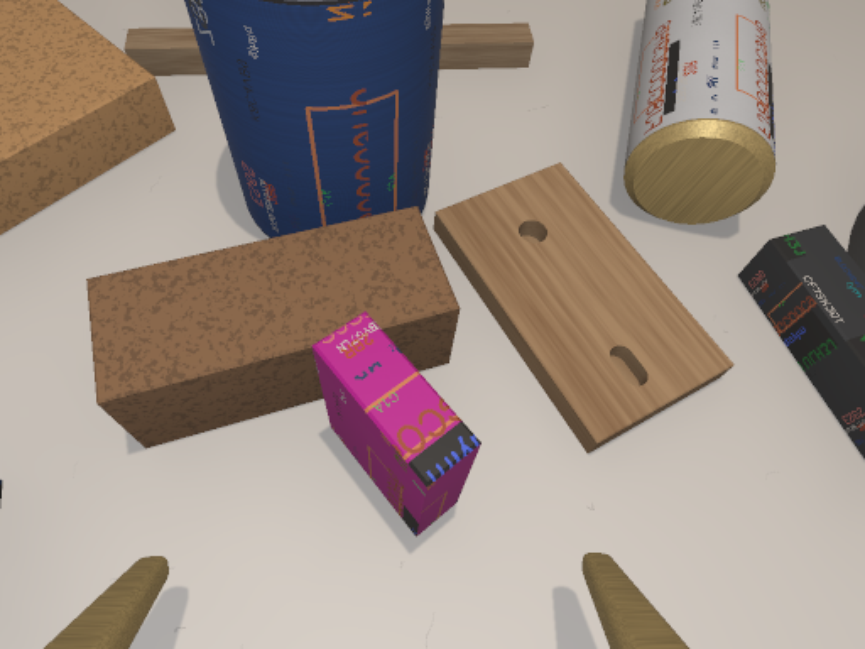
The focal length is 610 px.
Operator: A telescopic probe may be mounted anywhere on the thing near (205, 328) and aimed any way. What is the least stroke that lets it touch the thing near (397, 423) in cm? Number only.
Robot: 0.5
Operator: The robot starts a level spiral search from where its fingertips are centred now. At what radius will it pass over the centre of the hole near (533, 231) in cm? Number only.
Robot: 13.5
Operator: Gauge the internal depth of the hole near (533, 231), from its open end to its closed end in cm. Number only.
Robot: 1.0
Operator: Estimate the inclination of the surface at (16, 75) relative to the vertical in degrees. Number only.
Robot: 90
